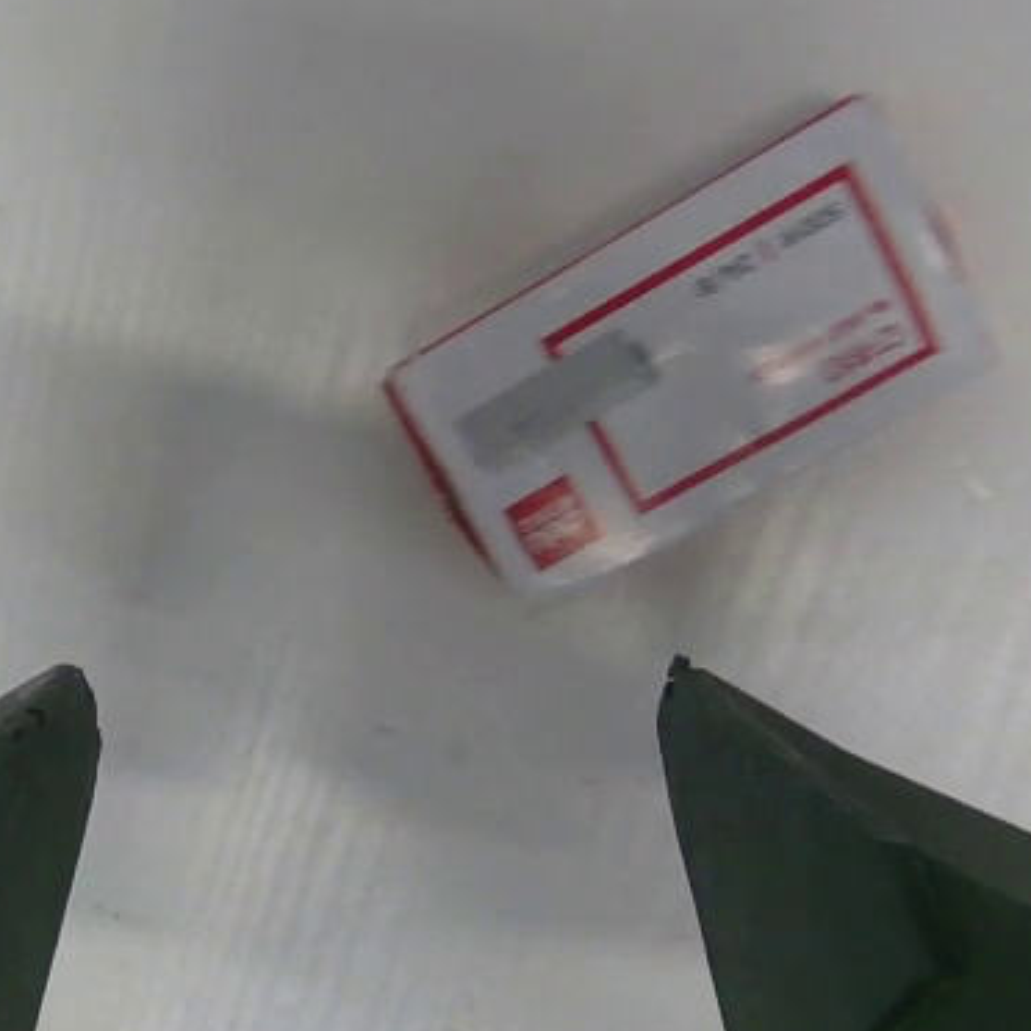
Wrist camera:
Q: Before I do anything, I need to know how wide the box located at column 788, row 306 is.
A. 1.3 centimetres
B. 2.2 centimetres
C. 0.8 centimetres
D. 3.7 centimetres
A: D
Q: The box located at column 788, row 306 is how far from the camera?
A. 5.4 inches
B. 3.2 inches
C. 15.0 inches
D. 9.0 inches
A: A
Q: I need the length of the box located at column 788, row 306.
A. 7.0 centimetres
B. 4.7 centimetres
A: A
